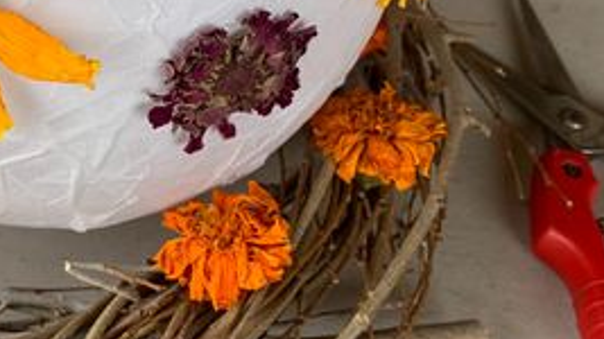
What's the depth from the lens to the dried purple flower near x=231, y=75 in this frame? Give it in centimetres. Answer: 61.2 cm
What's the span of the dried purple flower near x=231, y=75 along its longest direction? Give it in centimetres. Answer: 5.1 cm
